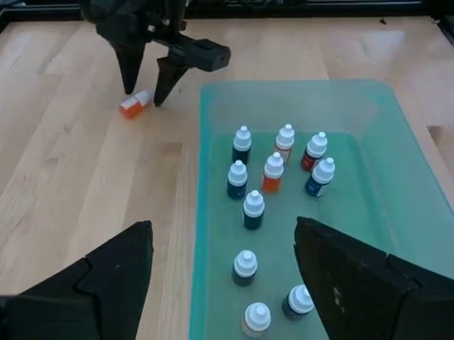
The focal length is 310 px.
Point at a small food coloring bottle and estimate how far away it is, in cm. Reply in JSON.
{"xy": [317, 144], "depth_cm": 29.4}
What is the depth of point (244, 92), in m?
0.319
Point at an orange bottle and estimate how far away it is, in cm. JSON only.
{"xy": [136, 103], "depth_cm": 38.7}
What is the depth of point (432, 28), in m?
0.466
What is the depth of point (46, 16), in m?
0.546
